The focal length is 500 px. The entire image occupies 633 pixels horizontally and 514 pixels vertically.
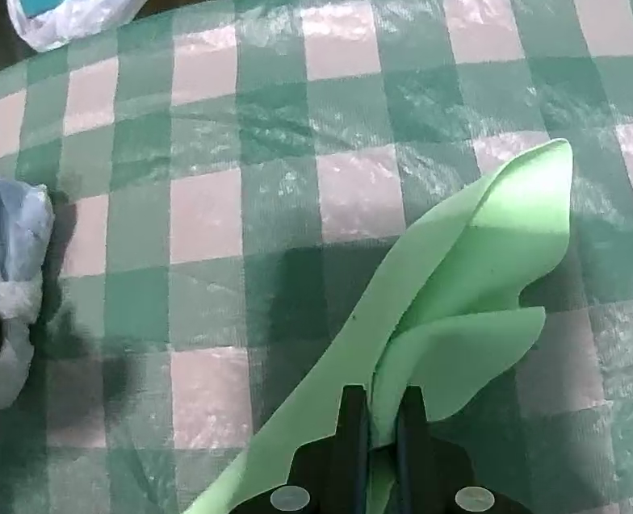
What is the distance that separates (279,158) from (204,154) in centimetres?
3.2

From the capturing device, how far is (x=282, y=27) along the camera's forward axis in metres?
0.200

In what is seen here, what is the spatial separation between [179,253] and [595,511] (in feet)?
0.573

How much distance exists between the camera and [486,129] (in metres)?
0.177

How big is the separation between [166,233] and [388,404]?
11.5cm

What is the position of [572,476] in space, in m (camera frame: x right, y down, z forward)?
(0.081, 0.071, 0.134)

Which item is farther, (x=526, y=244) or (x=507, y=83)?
(x=507, y=83)

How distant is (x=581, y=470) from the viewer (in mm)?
134

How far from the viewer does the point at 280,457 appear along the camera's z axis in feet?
0.464

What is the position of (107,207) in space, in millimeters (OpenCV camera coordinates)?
(-89, -21, 199)

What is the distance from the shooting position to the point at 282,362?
0.549 feet

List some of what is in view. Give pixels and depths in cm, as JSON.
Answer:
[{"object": "light green soft sheet", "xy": [481, 257], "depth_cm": 13.4}]

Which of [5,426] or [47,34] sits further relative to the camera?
[47,34]

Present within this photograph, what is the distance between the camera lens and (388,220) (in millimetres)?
176

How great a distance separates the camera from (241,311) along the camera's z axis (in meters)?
0.176

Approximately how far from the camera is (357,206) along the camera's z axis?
180mm

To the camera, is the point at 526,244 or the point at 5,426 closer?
the point at 526,244

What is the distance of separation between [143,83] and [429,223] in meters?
0.149
